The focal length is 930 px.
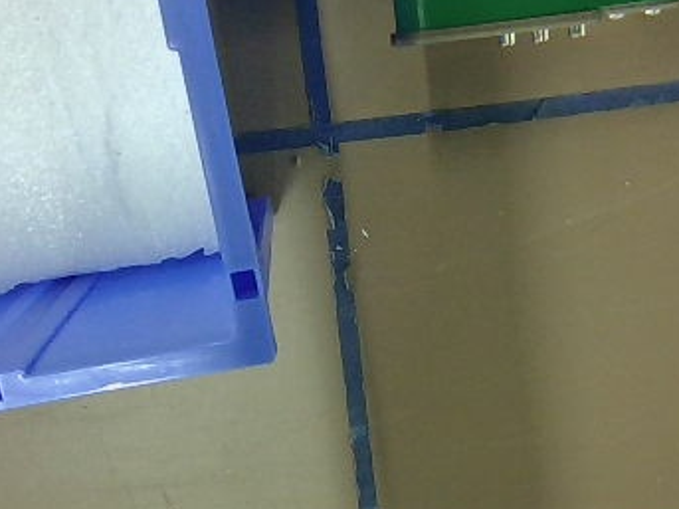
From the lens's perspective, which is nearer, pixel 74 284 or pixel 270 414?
pixel 74 284

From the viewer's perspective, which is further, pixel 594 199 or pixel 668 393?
pixel 668 393

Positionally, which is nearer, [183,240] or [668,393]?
[183,240]

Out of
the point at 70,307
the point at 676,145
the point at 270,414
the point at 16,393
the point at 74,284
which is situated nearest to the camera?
the point at 16,393

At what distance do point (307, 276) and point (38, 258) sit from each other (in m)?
0.126

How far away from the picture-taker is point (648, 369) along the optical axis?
47.8 centimetres

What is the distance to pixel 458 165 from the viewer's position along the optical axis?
44.4 cm

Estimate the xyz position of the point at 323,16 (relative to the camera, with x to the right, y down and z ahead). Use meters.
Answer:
(-0.007, -0.108, 0.422)

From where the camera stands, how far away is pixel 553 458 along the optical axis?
490mm

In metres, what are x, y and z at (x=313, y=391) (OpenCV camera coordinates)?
(-0.013, 0.070, 0.472)

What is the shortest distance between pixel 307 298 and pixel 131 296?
10.2cm

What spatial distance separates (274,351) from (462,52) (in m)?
0.186

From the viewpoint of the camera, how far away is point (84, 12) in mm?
395

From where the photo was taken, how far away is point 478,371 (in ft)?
1.555

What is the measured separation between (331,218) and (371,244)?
0.92 inches

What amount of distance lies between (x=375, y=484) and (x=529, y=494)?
85 millimetres

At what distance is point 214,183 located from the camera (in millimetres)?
304

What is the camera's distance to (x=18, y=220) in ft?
1.359

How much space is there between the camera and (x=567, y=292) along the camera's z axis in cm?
46.5

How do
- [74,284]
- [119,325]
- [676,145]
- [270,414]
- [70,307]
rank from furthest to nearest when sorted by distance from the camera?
[270,414], [676,145], [74,284], [70,307], [119,325]

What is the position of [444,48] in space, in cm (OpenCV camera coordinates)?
(4.9, -9.5, 42.9)

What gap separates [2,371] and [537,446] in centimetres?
28.6

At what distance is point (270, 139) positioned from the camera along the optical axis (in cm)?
43.7
